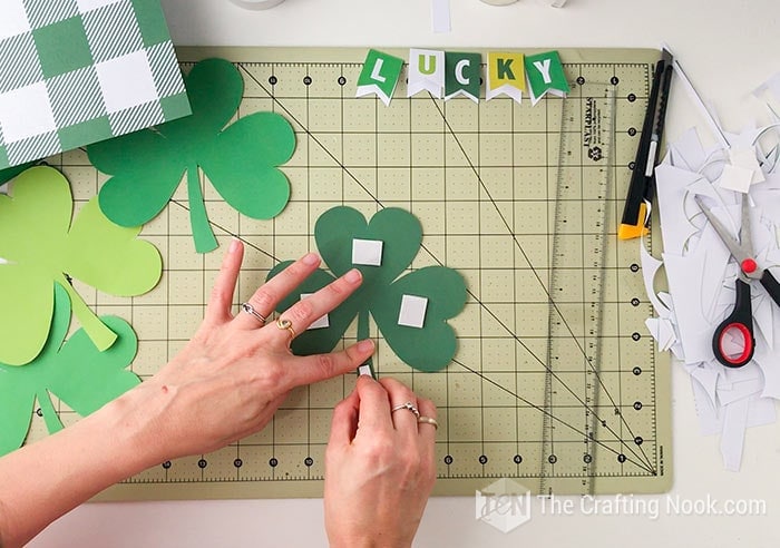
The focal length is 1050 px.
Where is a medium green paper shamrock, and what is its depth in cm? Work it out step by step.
Location: (203, 148)
Edges: (100, 188), (290, 128)
Size in pixels = sqrt((290 - 100)^2 + (188 - 128)^2) = 199 px
True size: about 14.5 cm
Depth = focal length * true size / size in pixels = 1050 * 14.5 / 199 = 76.5 cm
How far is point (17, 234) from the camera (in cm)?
75.8
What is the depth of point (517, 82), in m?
0.774
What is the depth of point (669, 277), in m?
0.777
